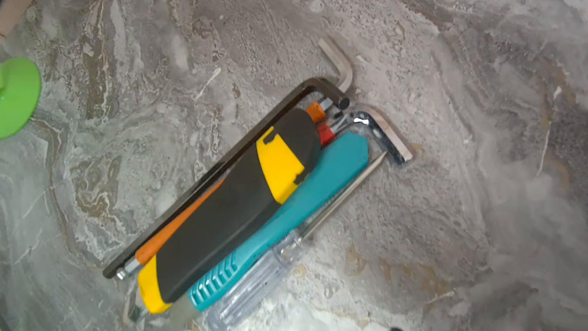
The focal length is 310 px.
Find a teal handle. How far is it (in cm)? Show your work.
Location: (342, 162)
Endpoints: (193, 305), (365, 138)
Apparent span = √((365 − 193)² + (305 − 138)²) = 240 px
Real span ≈ 14.3 cm
Depth = focal length × real span ÷ apparent span = 310 × 14.3 ÷ 240 = 18.5 cm
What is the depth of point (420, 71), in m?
0.195
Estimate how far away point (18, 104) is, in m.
0.281
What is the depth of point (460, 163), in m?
0.178
